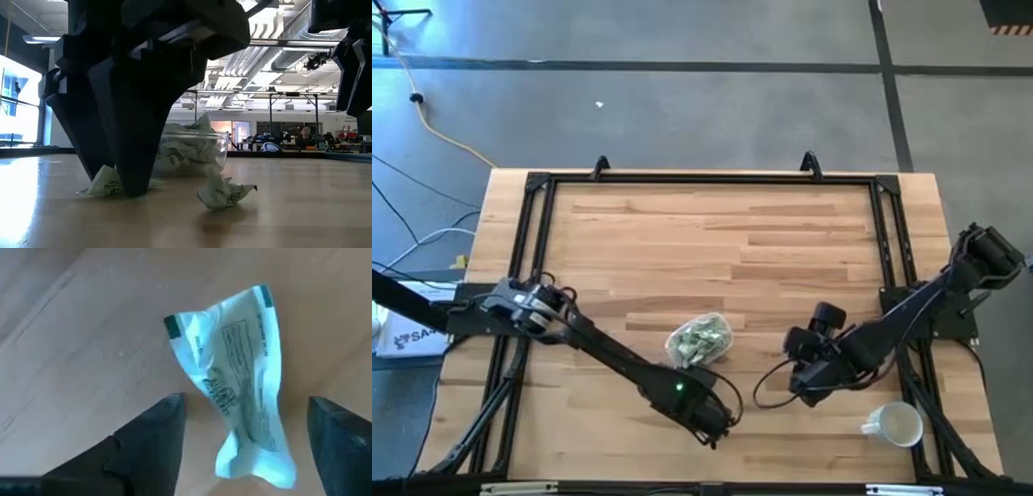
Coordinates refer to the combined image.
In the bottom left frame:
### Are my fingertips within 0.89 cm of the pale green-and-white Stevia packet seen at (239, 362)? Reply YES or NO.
NO.

